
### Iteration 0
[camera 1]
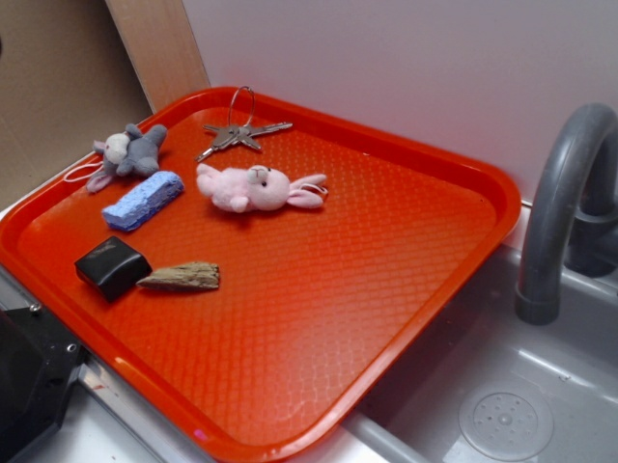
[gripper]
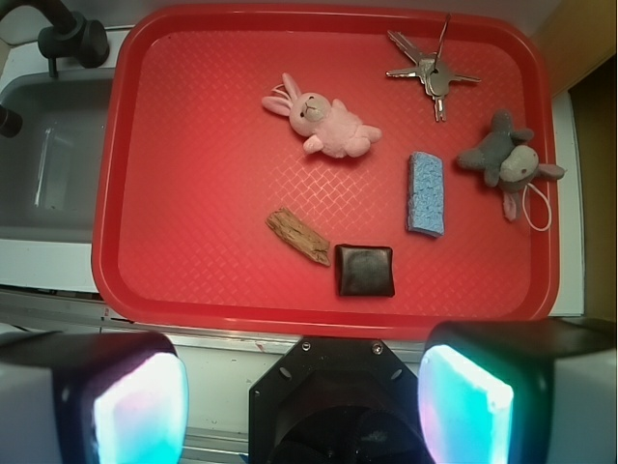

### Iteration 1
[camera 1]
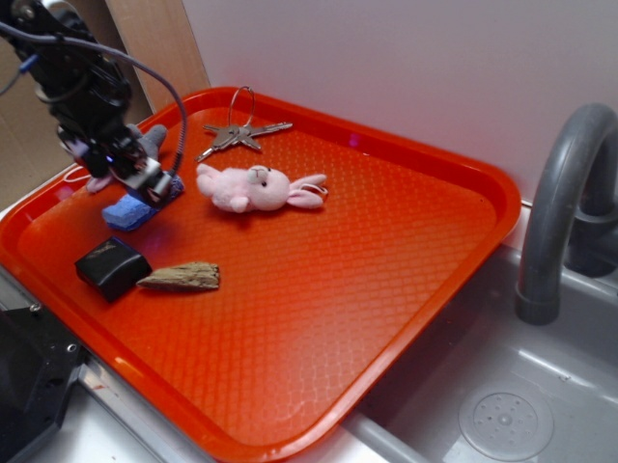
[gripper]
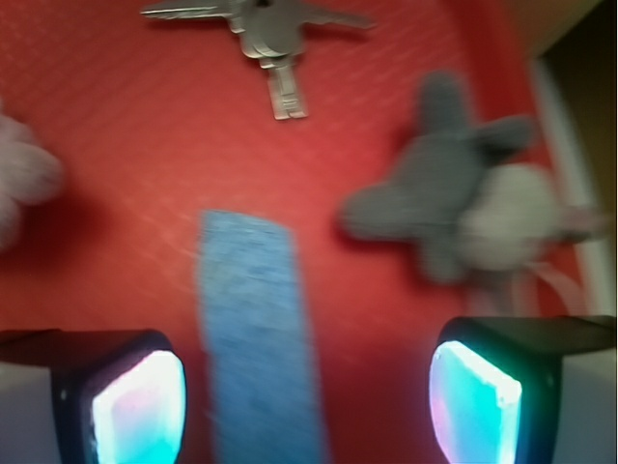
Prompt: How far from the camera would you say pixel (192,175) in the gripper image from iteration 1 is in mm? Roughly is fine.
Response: 106 mm

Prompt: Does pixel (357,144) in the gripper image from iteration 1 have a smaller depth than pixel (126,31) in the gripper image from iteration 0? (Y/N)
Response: Y

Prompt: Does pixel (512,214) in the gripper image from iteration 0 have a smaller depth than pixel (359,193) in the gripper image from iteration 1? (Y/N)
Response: N

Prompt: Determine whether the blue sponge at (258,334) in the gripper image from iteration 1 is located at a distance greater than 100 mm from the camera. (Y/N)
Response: N

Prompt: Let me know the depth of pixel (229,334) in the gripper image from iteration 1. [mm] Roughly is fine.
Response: 79 mm

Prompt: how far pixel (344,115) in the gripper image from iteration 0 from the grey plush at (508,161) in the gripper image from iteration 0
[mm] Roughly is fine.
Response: 142 mm

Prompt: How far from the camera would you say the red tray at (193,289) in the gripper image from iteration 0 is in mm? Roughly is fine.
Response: 288 mm

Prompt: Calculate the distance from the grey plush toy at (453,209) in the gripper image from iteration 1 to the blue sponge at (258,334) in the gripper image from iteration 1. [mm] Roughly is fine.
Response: 67 mm

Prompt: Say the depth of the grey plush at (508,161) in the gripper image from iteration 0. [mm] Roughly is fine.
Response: 255 mm

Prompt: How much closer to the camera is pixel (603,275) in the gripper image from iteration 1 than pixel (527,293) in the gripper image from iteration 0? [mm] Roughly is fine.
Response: 143 mm

